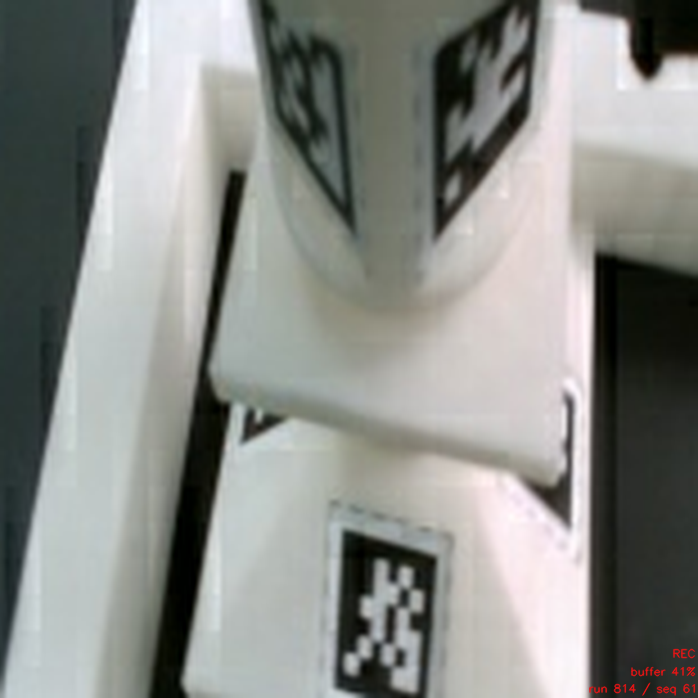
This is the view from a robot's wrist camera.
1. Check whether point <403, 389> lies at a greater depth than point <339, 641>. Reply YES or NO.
NO
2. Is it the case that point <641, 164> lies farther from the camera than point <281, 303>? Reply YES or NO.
YES
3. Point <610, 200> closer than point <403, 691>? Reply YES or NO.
NO
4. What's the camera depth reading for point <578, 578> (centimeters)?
About 14.7 cm
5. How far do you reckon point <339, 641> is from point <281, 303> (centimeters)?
About 5.0 cm
